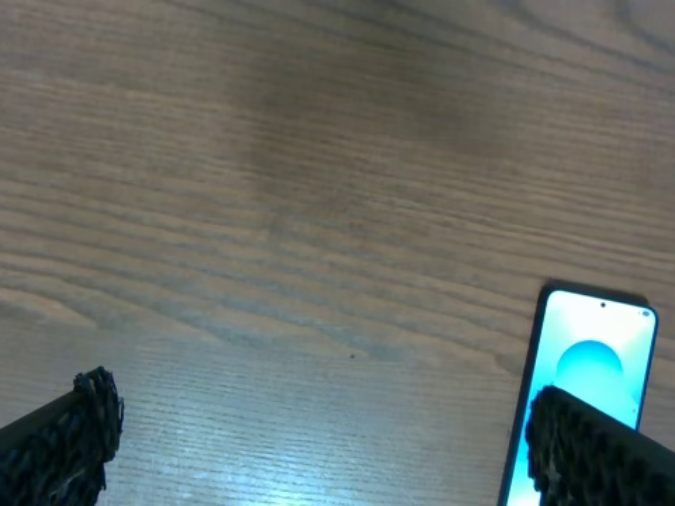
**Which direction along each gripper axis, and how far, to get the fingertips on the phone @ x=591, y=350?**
right: 16 centimeters, down: 10 centimeters and forward: 15 centimeters

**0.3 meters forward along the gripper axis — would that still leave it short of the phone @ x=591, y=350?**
no

